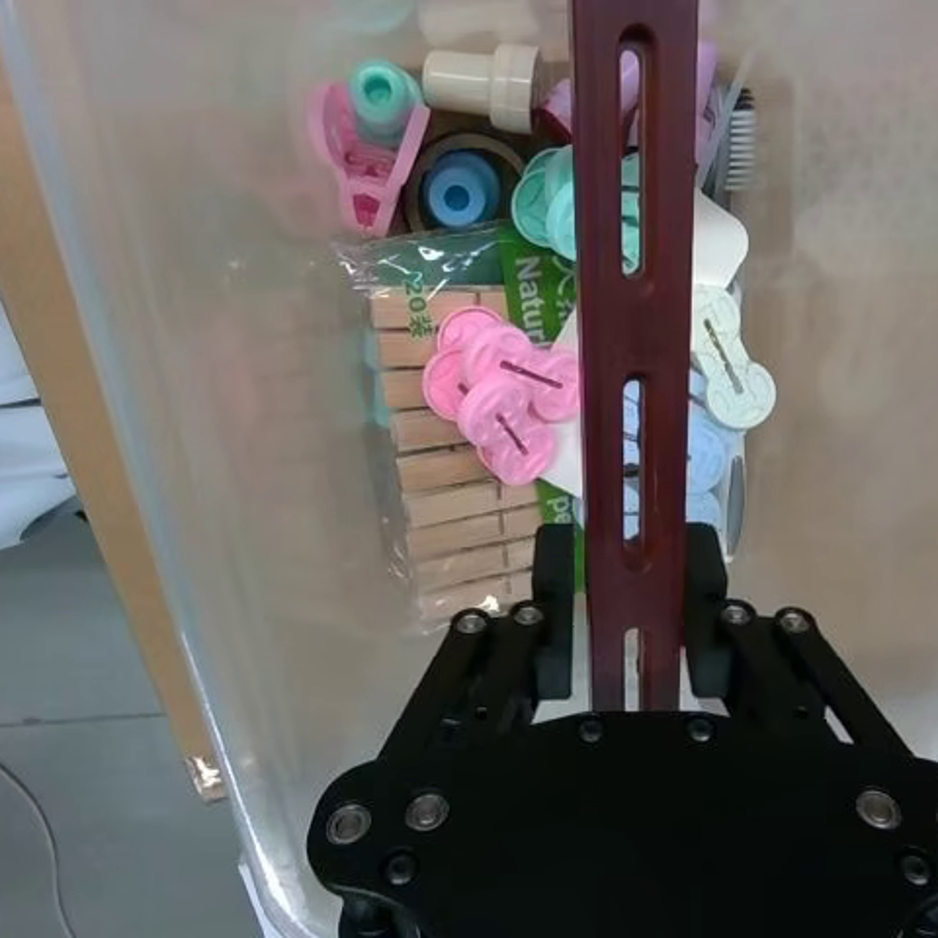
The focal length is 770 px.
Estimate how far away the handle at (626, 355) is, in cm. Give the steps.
Real span ≈ 2.0 cm
Endpoints: (581, 355), (688, 355)
Span in the image = 688 − 581 = 107 px
Distance from the camera = focal length × real span ÷ span in the image = 770 × 2.0 ÷ 107 = 14.4 cm
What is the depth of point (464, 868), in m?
0.101
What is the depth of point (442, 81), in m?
0.251
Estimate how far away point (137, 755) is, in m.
0.975
